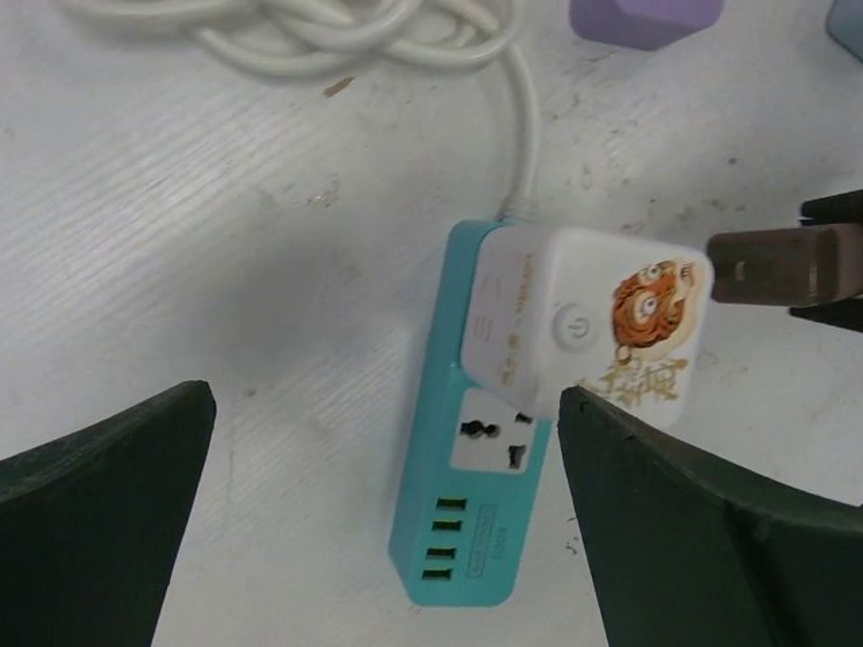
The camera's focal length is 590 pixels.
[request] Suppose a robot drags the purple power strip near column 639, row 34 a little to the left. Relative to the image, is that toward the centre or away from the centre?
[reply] toward the centre
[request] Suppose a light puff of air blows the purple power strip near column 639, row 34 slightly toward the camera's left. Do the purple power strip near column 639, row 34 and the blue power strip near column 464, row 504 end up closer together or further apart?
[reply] closer together
